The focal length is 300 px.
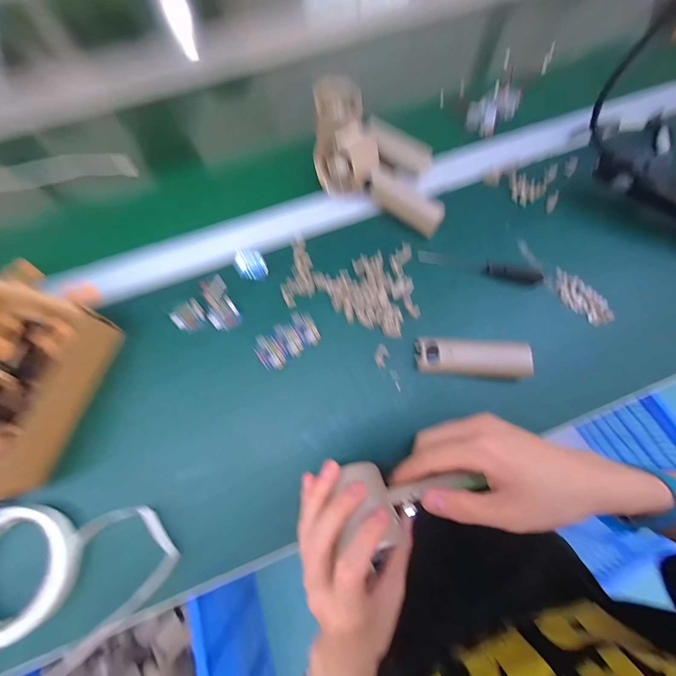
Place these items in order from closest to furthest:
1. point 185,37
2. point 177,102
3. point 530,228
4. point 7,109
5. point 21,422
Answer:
1. point 21,422
2. point 530,228
3. point 7,109
4. point 185,37
5. point 177,102

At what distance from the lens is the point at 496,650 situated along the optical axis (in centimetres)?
26.2

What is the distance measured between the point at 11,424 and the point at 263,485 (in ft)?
0.808

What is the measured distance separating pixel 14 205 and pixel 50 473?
0.682 meters

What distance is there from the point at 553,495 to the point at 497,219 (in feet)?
0.984

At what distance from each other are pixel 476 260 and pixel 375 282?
0.118 metres

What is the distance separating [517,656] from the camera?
0.247 metres

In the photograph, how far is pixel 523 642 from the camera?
0.823 feet

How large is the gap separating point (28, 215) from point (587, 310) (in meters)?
1.027

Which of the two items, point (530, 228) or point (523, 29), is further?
point (523, 29)

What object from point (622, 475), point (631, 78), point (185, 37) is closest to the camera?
point (622, 475)

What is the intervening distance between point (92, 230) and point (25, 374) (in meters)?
0.634

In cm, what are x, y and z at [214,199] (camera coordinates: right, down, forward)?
(-60.3, -67.6, 144.8)

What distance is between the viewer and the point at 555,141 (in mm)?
382

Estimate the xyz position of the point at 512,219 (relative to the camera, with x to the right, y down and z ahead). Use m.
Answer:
(0.212, -0.144, 0.359)

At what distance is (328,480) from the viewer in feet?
0.710

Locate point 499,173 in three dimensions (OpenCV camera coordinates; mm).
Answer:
(202, -205, 370)

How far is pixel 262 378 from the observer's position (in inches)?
14.33

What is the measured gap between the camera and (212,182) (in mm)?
1403

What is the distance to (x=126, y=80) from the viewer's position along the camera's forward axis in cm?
107.5

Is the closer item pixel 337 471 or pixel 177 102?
pixel 337 471

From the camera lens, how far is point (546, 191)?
358 millimetres

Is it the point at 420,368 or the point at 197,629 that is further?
the point at 197,629
